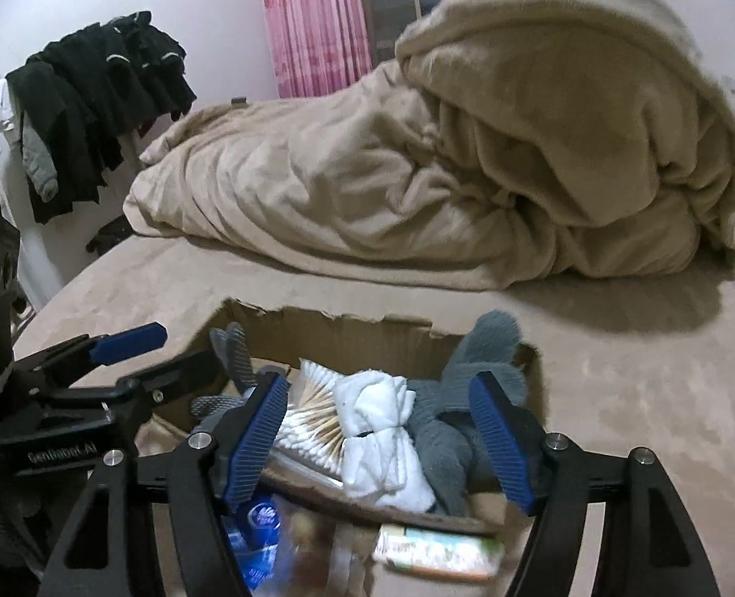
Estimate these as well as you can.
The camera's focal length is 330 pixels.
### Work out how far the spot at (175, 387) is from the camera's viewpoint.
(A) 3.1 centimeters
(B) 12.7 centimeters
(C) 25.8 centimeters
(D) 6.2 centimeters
B

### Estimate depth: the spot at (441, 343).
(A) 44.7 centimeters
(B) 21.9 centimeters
B

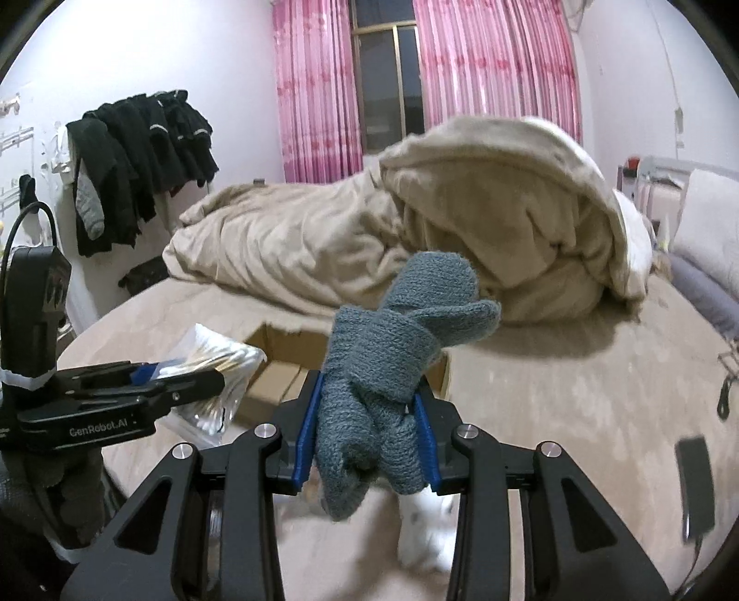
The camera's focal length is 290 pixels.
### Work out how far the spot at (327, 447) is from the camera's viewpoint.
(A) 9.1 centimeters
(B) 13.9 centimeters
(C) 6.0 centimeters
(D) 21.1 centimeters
A

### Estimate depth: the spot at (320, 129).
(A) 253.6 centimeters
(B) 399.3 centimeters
A

